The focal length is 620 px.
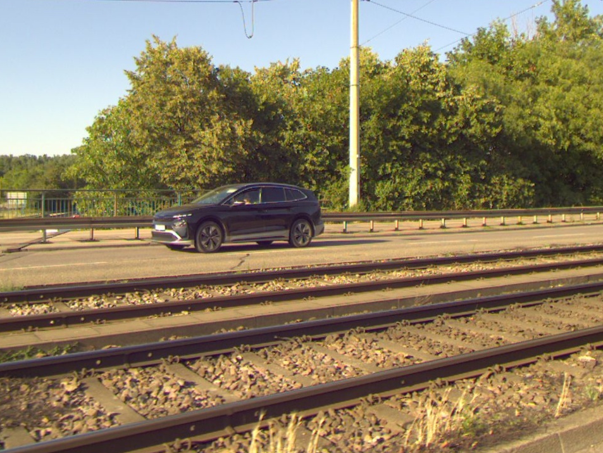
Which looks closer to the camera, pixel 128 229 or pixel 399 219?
pixel 128 229

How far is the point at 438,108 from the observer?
31.8 metres

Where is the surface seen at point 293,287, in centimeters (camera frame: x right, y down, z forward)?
(-11, 70, 766)

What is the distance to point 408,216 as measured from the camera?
27.8 meters

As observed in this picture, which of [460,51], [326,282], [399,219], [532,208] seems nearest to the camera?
[326,282]

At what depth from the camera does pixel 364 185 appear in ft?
97.8

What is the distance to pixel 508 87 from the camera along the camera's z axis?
120 feet

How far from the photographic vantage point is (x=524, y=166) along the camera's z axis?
1492 inches

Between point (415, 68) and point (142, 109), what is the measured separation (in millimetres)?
15566

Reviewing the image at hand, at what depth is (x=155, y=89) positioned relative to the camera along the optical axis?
25.4m

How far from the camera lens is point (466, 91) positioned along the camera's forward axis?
33030 millimetres

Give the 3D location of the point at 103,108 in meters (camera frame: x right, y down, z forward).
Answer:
(-9.08, -5.16, 27.43)

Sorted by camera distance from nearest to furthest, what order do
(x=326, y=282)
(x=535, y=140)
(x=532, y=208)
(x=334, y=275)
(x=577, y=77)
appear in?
(x=326, y=282)
(x=334, y=275)
(x=532, y=208)
(x=535, y=140)
(x=577, y=77)

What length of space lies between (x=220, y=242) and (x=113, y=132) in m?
12.2

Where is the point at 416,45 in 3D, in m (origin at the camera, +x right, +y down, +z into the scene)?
(6.13, -9.42, 34.11)

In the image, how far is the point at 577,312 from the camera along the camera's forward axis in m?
7.08

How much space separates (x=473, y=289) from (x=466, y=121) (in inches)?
1072

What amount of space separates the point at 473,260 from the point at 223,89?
1953 cm

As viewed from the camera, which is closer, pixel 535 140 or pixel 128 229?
pixel 128 229

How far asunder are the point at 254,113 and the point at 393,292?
22.5 m

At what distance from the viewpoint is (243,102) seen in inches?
1139

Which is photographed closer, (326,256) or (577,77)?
(326,256)

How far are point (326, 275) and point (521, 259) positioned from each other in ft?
11.5
